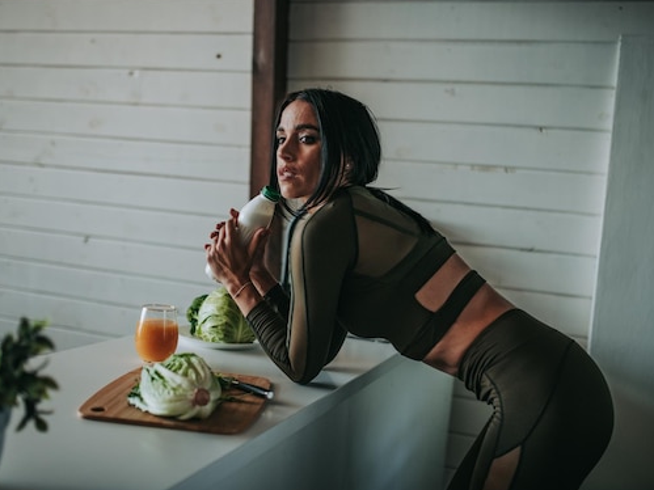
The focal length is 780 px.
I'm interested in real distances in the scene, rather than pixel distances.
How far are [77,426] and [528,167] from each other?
1.65 metres

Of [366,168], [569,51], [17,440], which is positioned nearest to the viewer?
[17,440]

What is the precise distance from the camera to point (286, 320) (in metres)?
1.86

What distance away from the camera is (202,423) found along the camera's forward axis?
1387 millimetres

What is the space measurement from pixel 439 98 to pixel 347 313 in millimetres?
1155

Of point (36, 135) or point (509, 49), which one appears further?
point (36, 135)

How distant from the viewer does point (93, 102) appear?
10.1 feet

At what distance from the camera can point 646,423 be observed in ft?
7.74

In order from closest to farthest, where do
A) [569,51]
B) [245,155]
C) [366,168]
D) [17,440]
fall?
1. [17,440]
2. [366,168]
3. [569,51]
4. [245,155]

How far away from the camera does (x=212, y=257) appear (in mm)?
1774

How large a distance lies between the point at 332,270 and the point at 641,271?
1206 millimetres

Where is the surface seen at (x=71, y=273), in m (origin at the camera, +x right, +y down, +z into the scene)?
(-1.06, 0.12, 3.21)

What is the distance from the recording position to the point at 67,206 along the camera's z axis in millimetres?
3188

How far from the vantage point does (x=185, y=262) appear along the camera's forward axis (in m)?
2.98

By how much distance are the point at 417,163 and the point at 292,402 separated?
1213mm

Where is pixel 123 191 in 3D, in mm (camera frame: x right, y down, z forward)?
(-808, -211, 3073)

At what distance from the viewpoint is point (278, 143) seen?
188 cm

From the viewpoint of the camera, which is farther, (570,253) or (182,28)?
(182,28)

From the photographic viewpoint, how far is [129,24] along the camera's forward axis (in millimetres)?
2984

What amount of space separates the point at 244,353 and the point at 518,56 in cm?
126

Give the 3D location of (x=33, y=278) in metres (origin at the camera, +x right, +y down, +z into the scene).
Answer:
(-1.25, 0.14, 3.29)

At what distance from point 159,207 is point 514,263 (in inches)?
54.0

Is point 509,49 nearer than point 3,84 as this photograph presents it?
Yes
